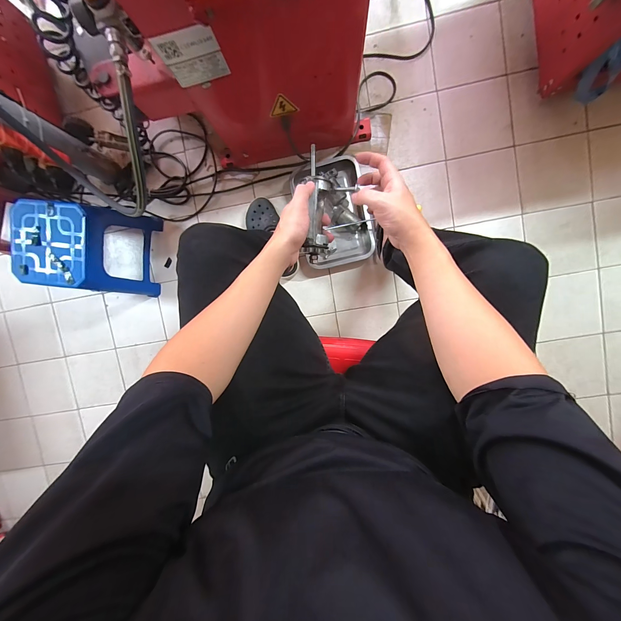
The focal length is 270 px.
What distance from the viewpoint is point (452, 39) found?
79.9 cm

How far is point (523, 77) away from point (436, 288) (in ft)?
3.108

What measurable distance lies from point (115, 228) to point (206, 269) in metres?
0.827

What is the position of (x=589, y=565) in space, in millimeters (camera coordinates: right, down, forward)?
(168, 153, 160)

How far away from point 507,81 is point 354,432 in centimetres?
109.2

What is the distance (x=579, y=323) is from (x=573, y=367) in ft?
0.483

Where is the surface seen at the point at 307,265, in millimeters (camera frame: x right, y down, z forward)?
(-10, -150, 878)

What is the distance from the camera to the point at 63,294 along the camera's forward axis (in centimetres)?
100.6

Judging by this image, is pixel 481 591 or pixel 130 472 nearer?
pixel 481 591

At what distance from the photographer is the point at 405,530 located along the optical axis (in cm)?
18.8

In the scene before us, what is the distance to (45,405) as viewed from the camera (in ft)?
3.371

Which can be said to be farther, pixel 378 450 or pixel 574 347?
pixel 574 347

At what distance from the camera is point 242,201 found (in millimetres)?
889

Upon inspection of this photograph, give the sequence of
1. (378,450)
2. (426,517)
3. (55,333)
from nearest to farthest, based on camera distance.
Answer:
1. (426,517)
2. (378,450)
3. (55,333)

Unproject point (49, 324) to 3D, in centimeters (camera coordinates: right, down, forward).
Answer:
(-98.6, 5.5, 100.6)

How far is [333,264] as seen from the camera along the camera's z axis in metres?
0.866

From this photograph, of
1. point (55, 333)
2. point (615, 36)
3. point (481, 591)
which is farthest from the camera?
point (55, 333)

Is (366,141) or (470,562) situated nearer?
(470,562)

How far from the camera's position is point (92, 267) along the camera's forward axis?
704 mm

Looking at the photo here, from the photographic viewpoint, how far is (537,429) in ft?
0.747

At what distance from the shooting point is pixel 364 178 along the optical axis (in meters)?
0.409

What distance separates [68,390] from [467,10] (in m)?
1.864

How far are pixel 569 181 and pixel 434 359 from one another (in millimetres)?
902
